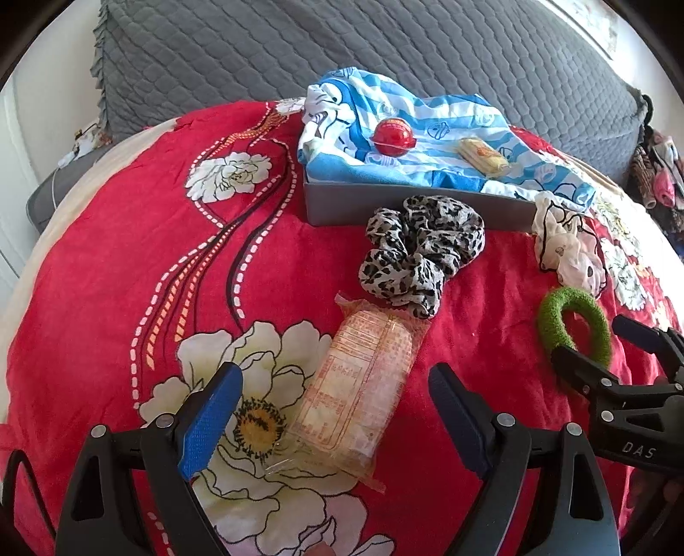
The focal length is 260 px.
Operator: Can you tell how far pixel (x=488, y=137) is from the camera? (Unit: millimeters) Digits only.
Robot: 302
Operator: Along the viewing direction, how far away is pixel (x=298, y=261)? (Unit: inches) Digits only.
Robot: 7.0
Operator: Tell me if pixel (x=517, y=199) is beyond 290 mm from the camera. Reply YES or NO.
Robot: NO
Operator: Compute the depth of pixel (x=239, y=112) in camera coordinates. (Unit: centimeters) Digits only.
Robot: 33.9
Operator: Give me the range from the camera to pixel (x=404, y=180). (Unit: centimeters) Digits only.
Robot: 17.4
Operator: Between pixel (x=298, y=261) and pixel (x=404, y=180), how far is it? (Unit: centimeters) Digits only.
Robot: 9.6
